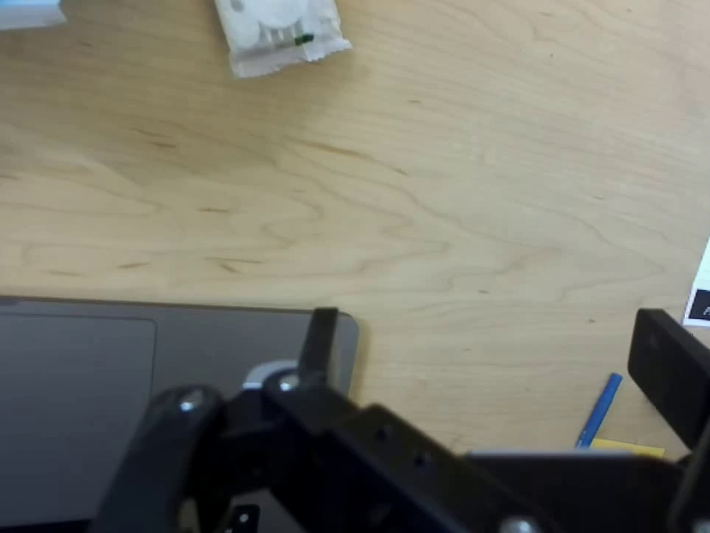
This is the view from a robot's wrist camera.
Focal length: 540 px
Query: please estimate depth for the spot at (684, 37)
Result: 313 mm
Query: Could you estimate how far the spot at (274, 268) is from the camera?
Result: 275 mm
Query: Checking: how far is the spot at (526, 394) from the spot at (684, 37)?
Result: 238 mm
